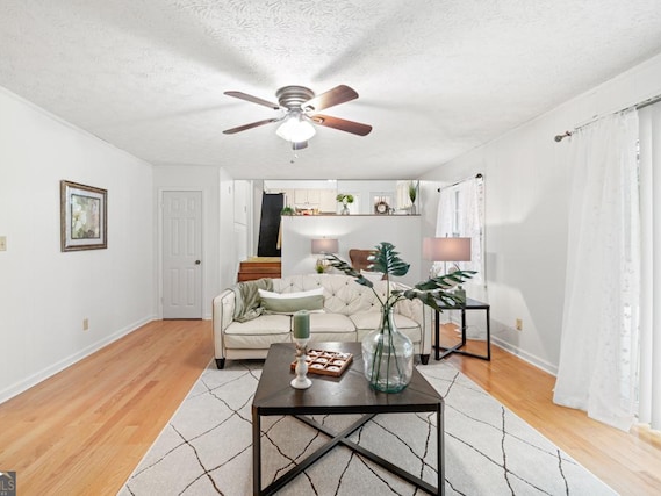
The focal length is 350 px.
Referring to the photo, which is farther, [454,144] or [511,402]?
[454,144]

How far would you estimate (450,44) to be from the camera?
213 centimetres

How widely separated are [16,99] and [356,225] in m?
4.90

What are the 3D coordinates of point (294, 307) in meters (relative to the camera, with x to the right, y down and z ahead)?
(-0.38, 0.61, 3.62)

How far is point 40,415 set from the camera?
92.0 inches

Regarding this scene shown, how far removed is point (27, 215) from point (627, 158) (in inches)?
179

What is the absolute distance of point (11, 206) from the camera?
2.65 m

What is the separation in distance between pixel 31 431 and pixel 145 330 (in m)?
2.60

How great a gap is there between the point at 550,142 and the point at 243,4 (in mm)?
2880

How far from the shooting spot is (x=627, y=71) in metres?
2.51

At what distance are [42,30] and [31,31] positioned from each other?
0.23 ft

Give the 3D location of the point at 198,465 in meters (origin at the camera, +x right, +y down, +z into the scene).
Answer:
(-0.70, 1.15, 1.82)

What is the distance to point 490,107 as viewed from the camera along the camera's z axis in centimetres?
315

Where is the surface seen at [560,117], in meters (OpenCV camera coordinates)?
(1.98, -1.13, 3.14)

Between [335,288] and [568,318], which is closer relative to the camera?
[568,318]

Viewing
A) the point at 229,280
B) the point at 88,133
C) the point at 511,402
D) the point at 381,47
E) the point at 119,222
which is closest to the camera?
the point at 381,47

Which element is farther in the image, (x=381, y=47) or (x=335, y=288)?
(x=335, y=288)

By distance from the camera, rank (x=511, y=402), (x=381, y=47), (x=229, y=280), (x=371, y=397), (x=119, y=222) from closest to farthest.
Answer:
1. (x=371, y=397)
2. (x=381, y=47)
3. (x=511, y=402)
4. (x=119, y=222)
5. (x=229, y=280)

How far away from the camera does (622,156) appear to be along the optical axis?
2436 millimetres

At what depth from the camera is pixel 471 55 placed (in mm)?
2254

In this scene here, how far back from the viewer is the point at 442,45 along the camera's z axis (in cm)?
214

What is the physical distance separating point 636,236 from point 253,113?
304 centimetres

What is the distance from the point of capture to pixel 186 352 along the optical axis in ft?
12.3
